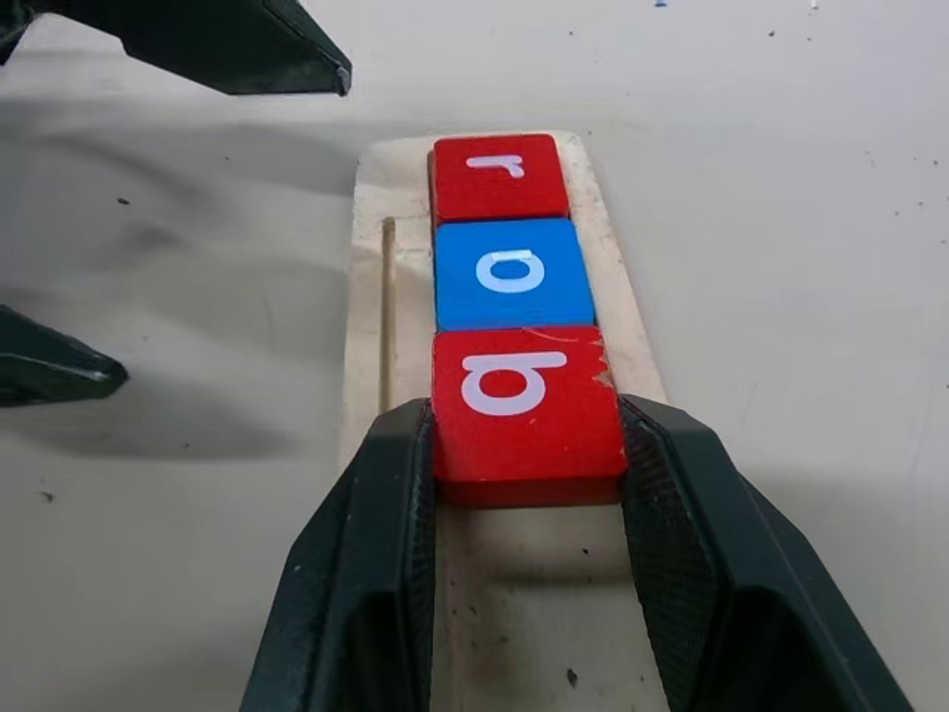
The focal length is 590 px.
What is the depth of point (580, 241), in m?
0.136
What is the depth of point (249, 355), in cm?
12.3
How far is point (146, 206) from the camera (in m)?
0.152
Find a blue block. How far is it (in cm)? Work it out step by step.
Position in the image: (506, 273)
Endpoints: (434, 278), (584, 270)
Size in the image = √((584 - 434)² + (278 - 270)²) = 150 px
Real size ≈ 3.1 cm
Depth = focal length · real size / size in the image = 590 · 3.1 / 150 = 12.2 cm
